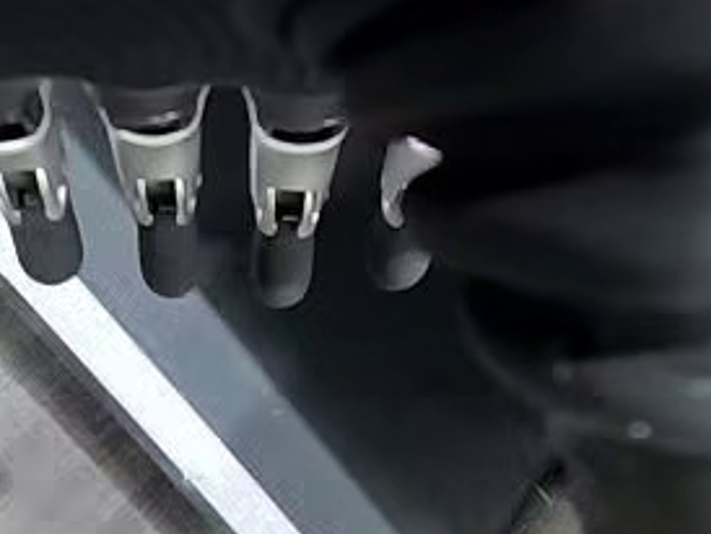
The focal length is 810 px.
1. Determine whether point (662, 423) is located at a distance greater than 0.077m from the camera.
No
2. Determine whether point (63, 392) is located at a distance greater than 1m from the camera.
No
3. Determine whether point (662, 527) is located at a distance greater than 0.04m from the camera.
Yes
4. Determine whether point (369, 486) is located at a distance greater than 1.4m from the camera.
No
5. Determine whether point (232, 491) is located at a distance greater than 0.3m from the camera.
Yes
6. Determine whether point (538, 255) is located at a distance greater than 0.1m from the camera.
No
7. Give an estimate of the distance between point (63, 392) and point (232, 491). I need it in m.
0.191m
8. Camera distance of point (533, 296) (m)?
0.067m
